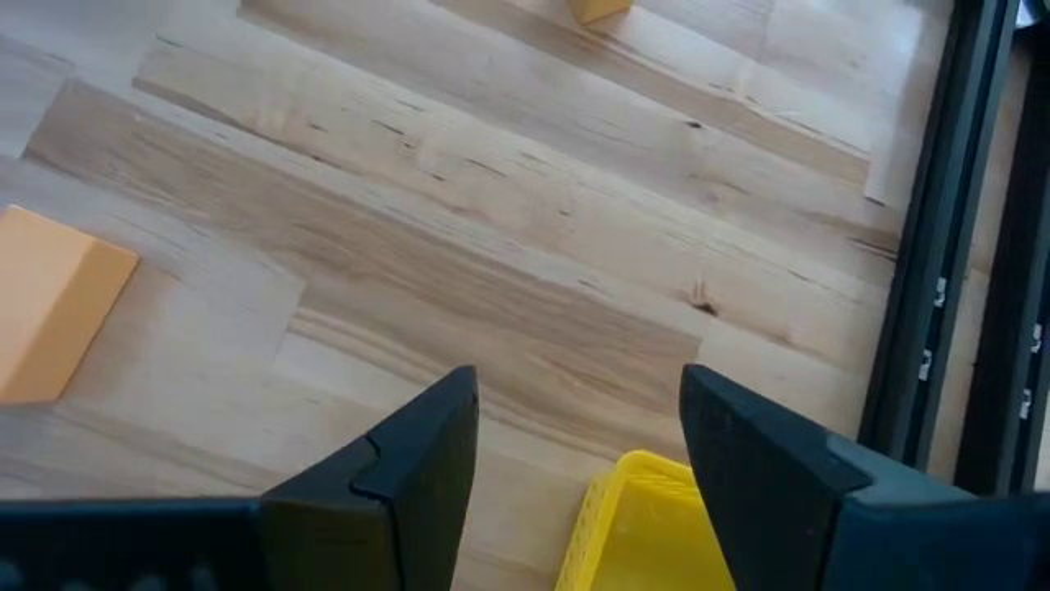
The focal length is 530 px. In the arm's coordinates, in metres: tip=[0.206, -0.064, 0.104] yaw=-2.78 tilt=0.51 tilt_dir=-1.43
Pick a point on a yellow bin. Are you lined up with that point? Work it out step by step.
Yellow bin: at (643, 547)
Going straight down, the gripper lands at: (526, 380)
Offset right in the image ≈ 0.050 m
Offset up in the image ≈ -0.070 m
Image right, in the arm's axes = (cos(yaw), sin(yaw)) = (cos(-2.78), sin(-2.78)) = (-0.935, -0.354)
Image up, in the arm's axes = (-sin(yaw), cos(yaw)) = (0.354, -0.935)
Move = offset right × image right + offset up × image up = 0.050 × (-0.935, -0.354) + (-0.070) × (0.354, -0.935) = (-0.072, 0.048) m
New position = tip + move = (0.206, -0.064) + (-0.072, 0.048) = (0.134, -0.016) m
Length of the move = √((-0.072)² + 0.048²) = 0.087 m
Lined up (within 0.02 m)? 0.087 ≥ 0.02, so no
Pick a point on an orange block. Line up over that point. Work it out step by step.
Orange block: at (68, 270)
Going straight down, the gripper lands at: (526, 380)
Offset right in the image ≈ -0.161 m
Offset up in the image ≈ 0.037 m
Image right, in the arm's axes = (cos(yaw), sin(yaw)) = (cos(-2.78), sin(-2.78)) = (-0.935, -0.354)
Image up, in the arm's axes = (-sin(yaw), cos(yaw)) = (0.354, -0.935)
Move = offset right × image right + offset up × image up = -0.161 × (-0.935, -0.354) + 0.037 × (0.354, -0.935) = (0.164, 0.022) m
New position = tip + move = (0.206, -0.064) + (0.164, 0.022) = (0.370, -0.042) m
Length of the move = √(0.164² + 0.022²) = 0.165 m
Lined up before moving (within 0.02 m)? 0.165 ≥ 0.02, so no
